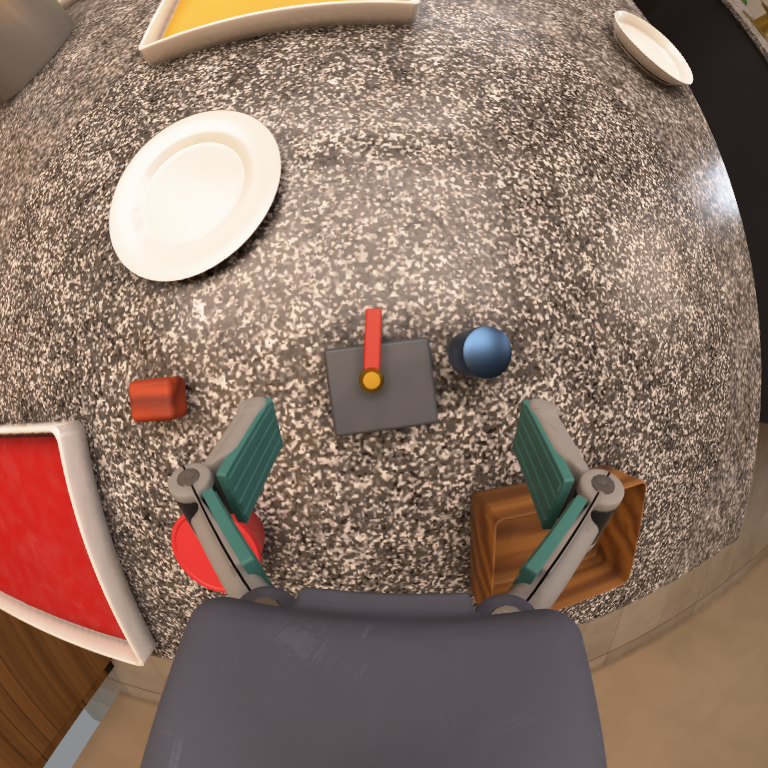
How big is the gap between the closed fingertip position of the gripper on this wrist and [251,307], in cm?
31.5

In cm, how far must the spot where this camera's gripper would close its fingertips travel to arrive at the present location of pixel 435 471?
29.7

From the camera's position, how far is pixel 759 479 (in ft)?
5.283

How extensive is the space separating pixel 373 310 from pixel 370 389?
8.5cm

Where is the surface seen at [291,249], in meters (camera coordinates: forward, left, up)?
(0.384, 0.110, 0.159)

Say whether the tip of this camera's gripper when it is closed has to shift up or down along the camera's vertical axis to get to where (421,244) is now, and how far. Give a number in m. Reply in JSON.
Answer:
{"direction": "up", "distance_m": 0.182}

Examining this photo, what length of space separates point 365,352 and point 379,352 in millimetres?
15

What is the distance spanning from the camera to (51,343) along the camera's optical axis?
0.362 meters

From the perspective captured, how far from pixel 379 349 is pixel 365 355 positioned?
1.6cm

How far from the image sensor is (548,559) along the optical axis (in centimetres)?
6.7

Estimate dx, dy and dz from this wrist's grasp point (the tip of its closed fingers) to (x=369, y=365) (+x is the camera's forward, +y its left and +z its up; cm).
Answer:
(23.8, 2.0, 3.5)

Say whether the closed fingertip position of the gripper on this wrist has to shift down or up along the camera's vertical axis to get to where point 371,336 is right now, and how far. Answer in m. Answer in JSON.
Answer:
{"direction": "up", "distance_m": 0.066}

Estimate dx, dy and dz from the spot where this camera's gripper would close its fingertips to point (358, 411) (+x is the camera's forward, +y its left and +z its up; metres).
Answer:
(0.252, 0.033, -0.015)

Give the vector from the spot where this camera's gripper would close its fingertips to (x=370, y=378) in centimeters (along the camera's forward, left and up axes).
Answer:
(23.3, 1.9, 2.1)

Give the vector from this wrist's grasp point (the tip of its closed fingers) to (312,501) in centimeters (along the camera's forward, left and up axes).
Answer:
(26.9, 9.2, -12.8)

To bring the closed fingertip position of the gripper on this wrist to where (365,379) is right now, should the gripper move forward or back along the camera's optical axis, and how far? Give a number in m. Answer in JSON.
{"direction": "forward", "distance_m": 0.232}

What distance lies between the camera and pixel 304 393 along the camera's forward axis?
15.59 inches

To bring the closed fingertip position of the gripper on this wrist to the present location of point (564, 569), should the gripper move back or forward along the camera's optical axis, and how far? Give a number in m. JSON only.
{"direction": "back", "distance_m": 0.065}

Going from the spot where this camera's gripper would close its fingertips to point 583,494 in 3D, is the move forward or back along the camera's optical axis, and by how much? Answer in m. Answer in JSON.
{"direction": "back", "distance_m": 0.052}

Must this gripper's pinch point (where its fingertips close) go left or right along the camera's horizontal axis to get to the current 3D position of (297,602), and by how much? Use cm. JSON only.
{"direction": "left", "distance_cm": 2.1}
